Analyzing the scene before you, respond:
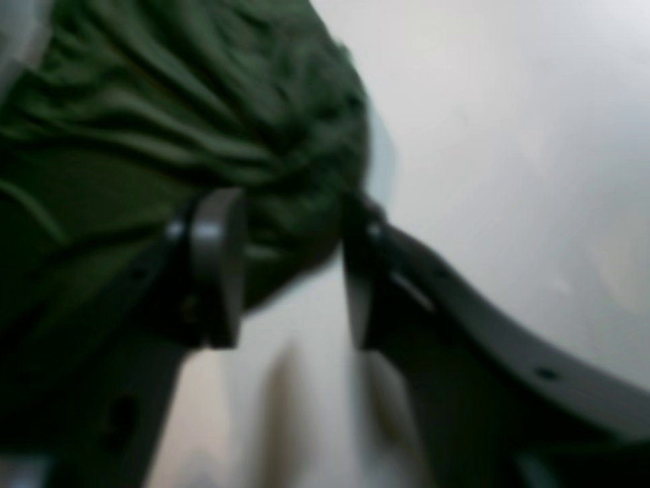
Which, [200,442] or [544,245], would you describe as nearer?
[544,245]

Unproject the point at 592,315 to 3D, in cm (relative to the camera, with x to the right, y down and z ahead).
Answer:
(9.6, 2.6, 14.2)

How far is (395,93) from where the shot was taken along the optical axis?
19.3 cm

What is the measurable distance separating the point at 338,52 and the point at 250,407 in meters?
0.206

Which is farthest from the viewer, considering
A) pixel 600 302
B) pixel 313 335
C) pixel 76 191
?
pixel 76 191

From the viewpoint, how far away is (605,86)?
15.0cm

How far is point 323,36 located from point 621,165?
6.14 inches

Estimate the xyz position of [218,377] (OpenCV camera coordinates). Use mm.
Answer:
(-65, 81, 221)

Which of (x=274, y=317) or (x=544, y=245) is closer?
(x=544, y=245)

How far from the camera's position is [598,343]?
0.139 m

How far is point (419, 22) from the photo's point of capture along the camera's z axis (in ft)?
0.625

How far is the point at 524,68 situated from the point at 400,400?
0.501 feet

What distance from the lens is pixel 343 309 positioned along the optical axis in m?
0.193

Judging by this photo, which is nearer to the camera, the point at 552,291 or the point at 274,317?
the point at 552,291

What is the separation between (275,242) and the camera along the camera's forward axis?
20.5 centimetres

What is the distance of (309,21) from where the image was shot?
216 mm

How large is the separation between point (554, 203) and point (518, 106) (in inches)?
1.74

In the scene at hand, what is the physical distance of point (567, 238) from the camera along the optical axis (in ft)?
0.492

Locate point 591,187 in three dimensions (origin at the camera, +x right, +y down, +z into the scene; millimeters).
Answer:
(99, -21, 148)

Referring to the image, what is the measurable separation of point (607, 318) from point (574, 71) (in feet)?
0.314

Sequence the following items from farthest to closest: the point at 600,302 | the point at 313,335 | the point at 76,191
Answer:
1. the point at 76,191
2. the point at 313,335
3. the point at 600,302

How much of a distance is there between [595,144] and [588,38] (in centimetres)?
4.3

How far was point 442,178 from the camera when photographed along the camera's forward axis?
0.580 ft
